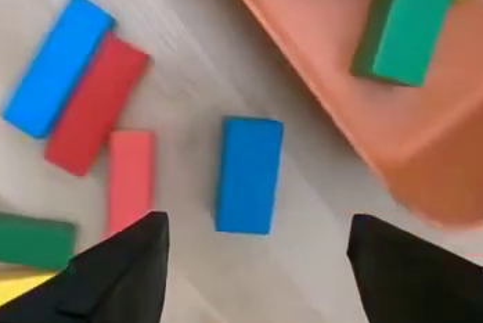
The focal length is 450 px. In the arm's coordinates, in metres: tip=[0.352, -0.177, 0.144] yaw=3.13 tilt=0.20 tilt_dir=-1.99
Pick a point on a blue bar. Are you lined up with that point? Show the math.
Blue bar: at (249, 173)
Going straight down, the gripper lands at: (223, 144)
Offset right in the picture ≈ 0.014 m
Offset up in the picture ≈ -0.015 m
Picture right, in the arm's axes = (cos(yaw), sin(yaw)) = (cos(3.13), sin(3.13)) = (-1.000, 0.012)
Picture up, in the arm's axes = (-sin(yaw), cos(yaw)) = (-0.012, -1.000)
Move = offset right × picture right + offset up × picture up = 0.014 × (-1.000, 0.012) + (-0.015) × (-0.012, -1.000) = (-0.014, 0.015) m
New position = tip + move = (0.352, -0.177) + (-0.014, 0.015) = (0.338, -0.162) m
Length of the move = √((-0.014)² + 0.015²) = 0.021 m
Lined up (within 0.02 m)? 0.021 ≥ 0.02, so no
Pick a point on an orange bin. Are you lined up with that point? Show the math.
Orange bin: at (442, 107)
Going straight down, the gripper lands at: (223, 144)
Offset right in the picture ≈ 0.132 m
Offset up in the picture ≈ 0.018 m
Picture right, in the arm's axes = (cos(yaw), sin(yaw)) = (cos(3.13), sin(3.13)) = (-1.000, 0.012)
Picture up, in the arm's axes = (-sin(yaw), cos(yaw)) = (-0.012, -1.000)
Move = offset right × picture right + offset up × picture up = 0.132 × (-1.000, 0.012) + 0.018 × (-0.012, -1.000) = (-0.132, -0.016) m
New position = tip + move = (0.352, -0.177) + (-0.132, -0.016) = (0.220, -0.193) m
Length of the move = √((-0.132)² + (-0.016)²) = 0.133 m
Lined up (within 0.02 m)? 0.133 ≥ 0.02, so no
